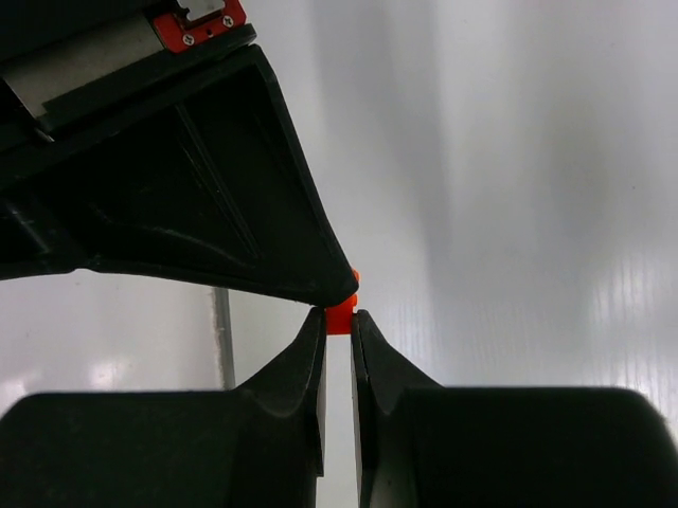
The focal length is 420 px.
nearest pick (the surface at 350,199, the surface at 100,468): surface at 100,468
the surface at 146,73 depth (from camera) (millimeters): 86
measured depth of the surface at 450,149 (millimeters): 282
